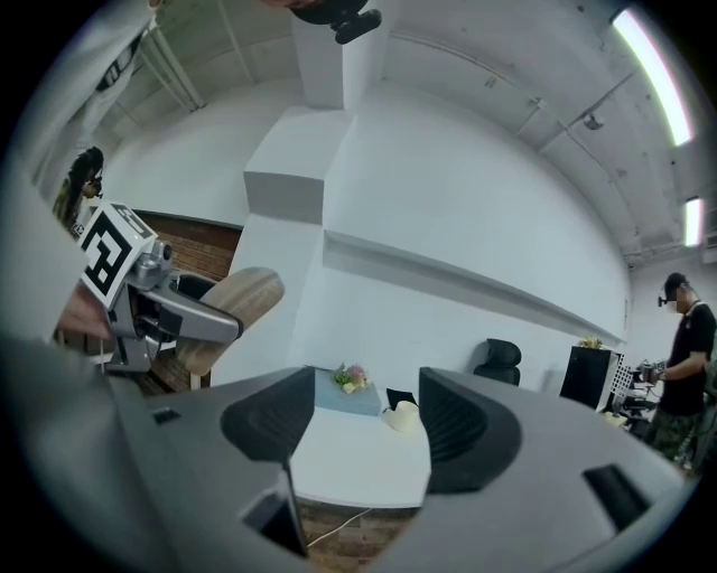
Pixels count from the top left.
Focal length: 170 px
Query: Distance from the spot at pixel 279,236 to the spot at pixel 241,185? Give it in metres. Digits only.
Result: 0.531
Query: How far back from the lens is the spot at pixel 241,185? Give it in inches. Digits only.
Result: 32.2
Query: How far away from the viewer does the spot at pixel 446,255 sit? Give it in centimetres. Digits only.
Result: 77.8
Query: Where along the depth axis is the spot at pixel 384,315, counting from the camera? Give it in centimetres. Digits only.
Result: 90.1
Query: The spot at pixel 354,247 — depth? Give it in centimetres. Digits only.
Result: 92.6
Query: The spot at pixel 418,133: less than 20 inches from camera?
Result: no
